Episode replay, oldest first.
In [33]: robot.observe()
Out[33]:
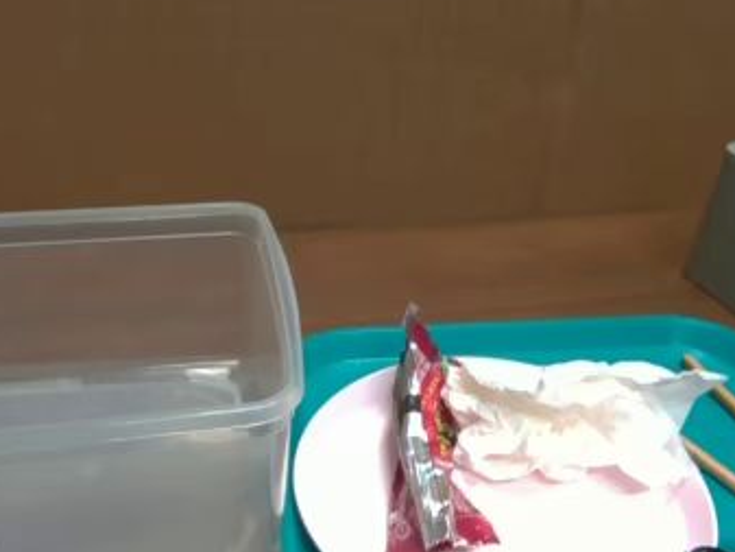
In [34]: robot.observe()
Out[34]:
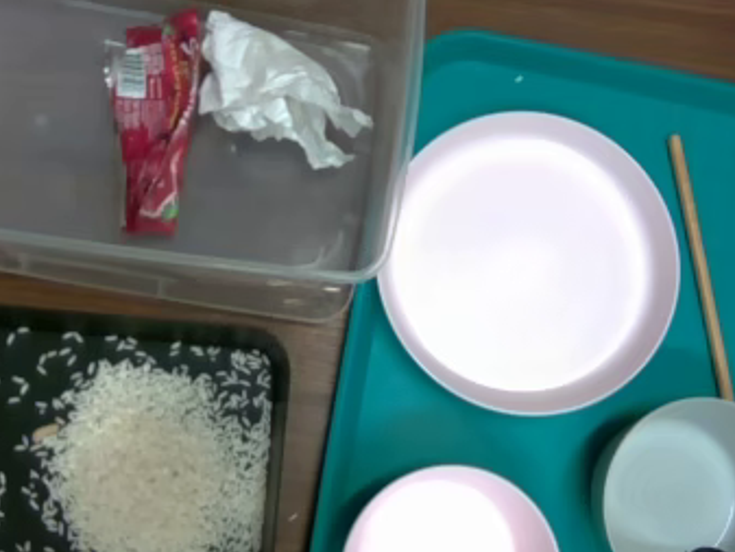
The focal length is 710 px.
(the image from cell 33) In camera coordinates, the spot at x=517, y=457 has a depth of 350 mm.
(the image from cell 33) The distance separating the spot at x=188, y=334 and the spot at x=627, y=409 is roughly 241 mm.
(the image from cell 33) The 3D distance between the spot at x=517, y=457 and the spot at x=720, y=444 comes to 120 mm.
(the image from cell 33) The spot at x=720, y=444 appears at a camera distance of 382 mm.
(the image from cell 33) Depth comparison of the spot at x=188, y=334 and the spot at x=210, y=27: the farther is the spot at x=210, y=27.
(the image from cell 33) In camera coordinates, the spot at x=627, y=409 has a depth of 335 mm.
